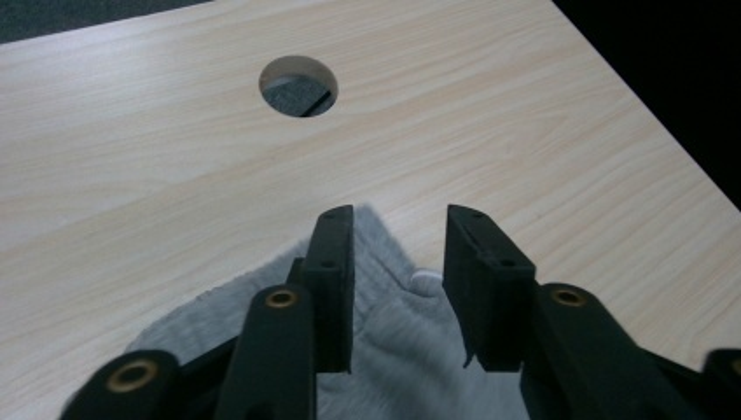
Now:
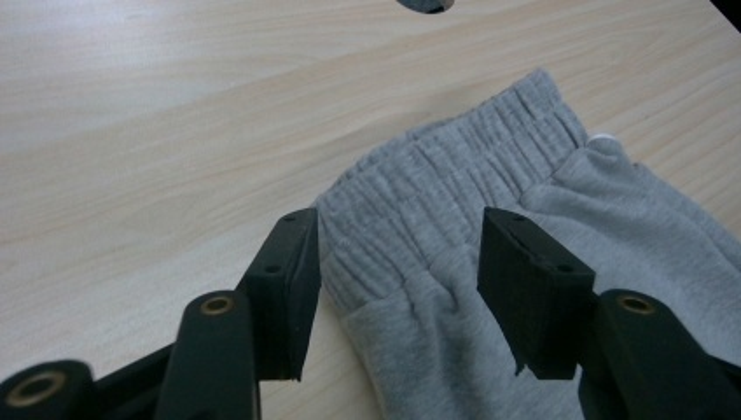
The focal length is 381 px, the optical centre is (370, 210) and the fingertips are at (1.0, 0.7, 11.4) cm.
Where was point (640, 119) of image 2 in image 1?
[531, 221]
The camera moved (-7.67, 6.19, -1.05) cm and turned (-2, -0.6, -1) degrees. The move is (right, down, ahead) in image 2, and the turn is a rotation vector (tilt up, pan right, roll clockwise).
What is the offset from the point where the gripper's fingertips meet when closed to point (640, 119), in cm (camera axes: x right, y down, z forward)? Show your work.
In image 1: (531, 221)
Lens distortion: small
With the camera's turn undone = (531, 221) rotated by (2, 0.6, 1) degrees = (536, 211)
Disparity in x = 536 - 640 = -104 px
Pixels from centre = 536 - 370 = 166 px
Depth = (focal length × move right - pixels from centre × move ahead) / disparity = (381 × (-7.67) - 166 × (-1.05)) / (-104) = (-2922.27 - (-174.3)) / (-104) = -2747.97 / (-104) = 26.4 cm
Right of the camera ≈ 18.9 cm
Down from the camera ≈ -6.3 cm
Offset = (right, down, depth) - fingertips = (18.9, -6.3, 26.4) - (1.0, 0.7, 11.4) = (17.9, -7.0, 15.0) cm
If I closed now, would that point be between the fingertips? no
